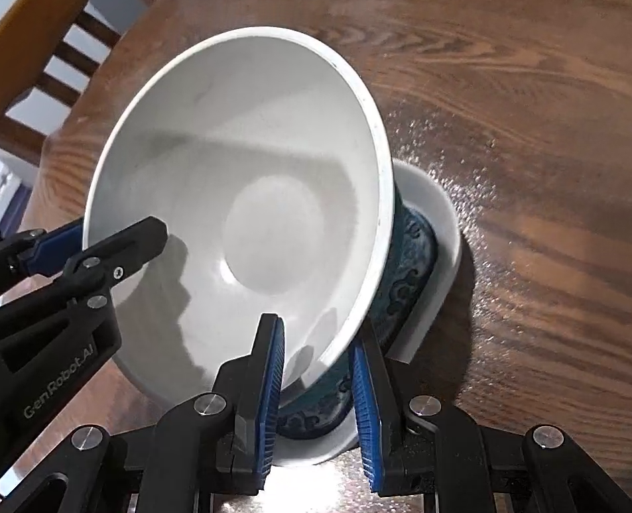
### Is it the point at (x=554, y=450) or the blue plate at (x=415, y=250) that's farther from the camera?
The blue plate at (x=415, y=250) is further away.

### Distance, the point at (x=140, y=442) to the blue plate at (x=415, y=250)? Use meters.
My estimate is 0.131 metres.

### In this picture, how far from the camera is the point at (x=161, y=352)? Use meters.
That's 0.167 metres.

### Can you tell me which is farther away, the point at (x=460, y=164) or the point at (x=140, y=442)?
It would be the point at (x=460, y=164).

### What is the direct line distance between the point at (x=161, y=352) and the point at (x=554, y=450)? Use meters.
0.153 metres or so.

### Work out how far the point at (x=381, y=374) is from the camera's viewpoint. Use meters.
Roughly 0.093 metres.

### Straight-line distance, the point at (x=627, y=54) to the point at (x=460, y=164)? Use meters.
About 0.146 metres, straight-line.

### The point at (x=627, y=54) is how far from the camera? Use meters.
The depth is 0.178 metres.

